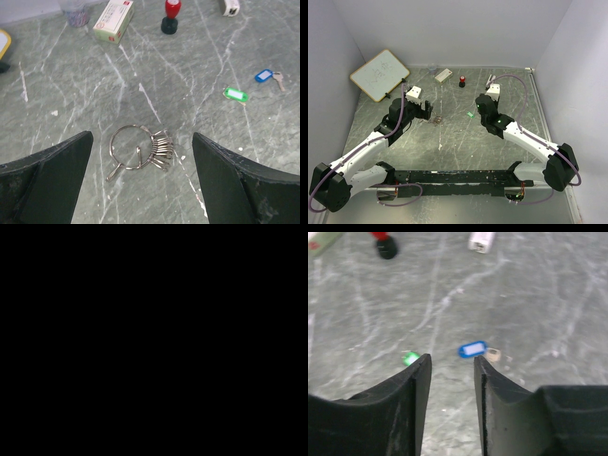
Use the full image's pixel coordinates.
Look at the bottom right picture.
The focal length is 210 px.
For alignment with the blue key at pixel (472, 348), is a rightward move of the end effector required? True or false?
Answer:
true
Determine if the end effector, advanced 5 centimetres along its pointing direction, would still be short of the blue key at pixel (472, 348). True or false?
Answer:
true
